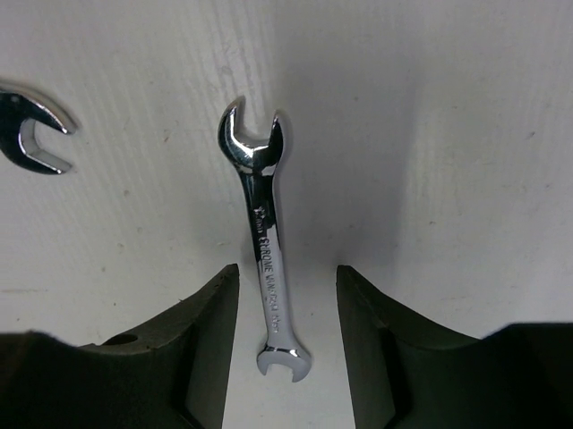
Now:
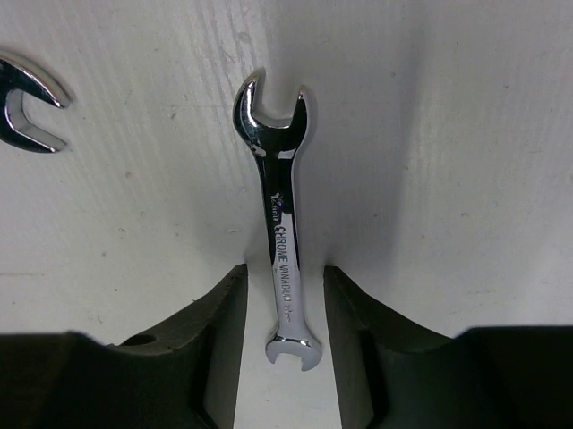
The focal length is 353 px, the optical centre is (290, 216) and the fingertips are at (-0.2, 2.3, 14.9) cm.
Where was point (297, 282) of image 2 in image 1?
[284, 292]
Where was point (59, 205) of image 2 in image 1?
[63, 222]
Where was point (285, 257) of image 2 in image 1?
[270, 268]
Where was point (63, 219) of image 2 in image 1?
[66, 236]
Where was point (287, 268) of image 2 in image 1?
[273, 278]
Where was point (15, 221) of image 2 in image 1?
[23, 238]
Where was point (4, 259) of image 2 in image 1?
[11, 276]
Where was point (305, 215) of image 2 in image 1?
[288, 227]
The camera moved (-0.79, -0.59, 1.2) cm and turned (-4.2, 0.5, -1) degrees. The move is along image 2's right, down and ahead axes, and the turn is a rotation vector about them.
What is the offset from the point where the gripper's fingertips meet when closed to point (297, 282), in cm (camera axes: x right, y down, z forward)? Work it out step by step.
Match in image 1: (284, 292)
Lens distortion: small
With the camera's turn undone = (284, 292) rotated by (4.2, -0.5, 1) degrees = (280, 265)
Parallax in x = 280 - 297 = -17 px
Pixels from centre = 280 - 290 = -10 px
Depth = (focal length * move right - pixels from centre * move ahead) / parallax = (353 * (-0.79) - (-10) * 1.2) / (-17) = (-278.87 - (-12)) / (-17) = -266.87 / (-17) = 15.7 cm
Right of the camera = (x - centre x) * depth / focal length = (297 - 290) * 15.7 / 353 = 0.3 cm
Down from the camera = (y - centre y) * depth / focal length = (282 - 216) * 15.7 / 353 = 2.9 cm
From the fingertips = (right, down, depth) - fingertips = (0.3, 2.9, 15.7) - (-0.2, 2.3, 14.9) = (0.5, 0.6, 0.8) cm
Is that point where the fingertips would close? maybe
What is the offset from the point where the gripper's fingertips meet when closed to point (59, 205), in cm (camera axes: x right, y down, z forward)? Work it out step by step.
Match in image 1: (63, 222)
Lens distortion: small
With the camera's turn undone = (63, 222) rotated by (4.2, -0.5, 1) degrees = (58, 192)
Parallax in y = 192 - 205 = -13 px
Pixels from centre = 192 - 216 = -24 px
Depth = (focal length * move down - pixels from centre * move ahead) / parallax = (353 * (-0.59) - (-24) * 1.2) / (-13) = (-208.27 - (-28.8)) / (-13) = -179.47 / (-13) = 13.8 cm
Right of the camera ~ -9.2 cm
Down from the camera ~ -0.5 cm
From the fingertips = (right, down, depth) - fingertips = (-9.2, -0.5, 13.8) - (-0.2, 2.3, 14.9) = (-9.0, -2.8, -1.1) cm
Is that point where the fingertips would close? no
